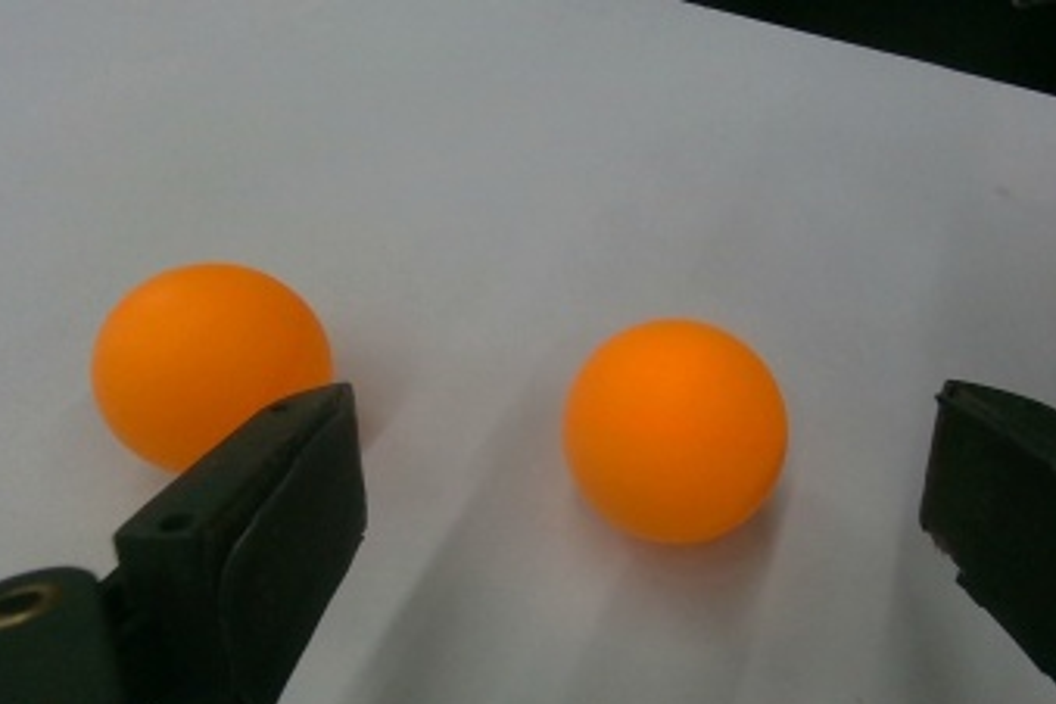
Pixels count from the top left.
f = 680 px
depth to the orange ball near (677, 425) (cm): 10.6
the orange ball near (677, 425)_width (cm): 3.7
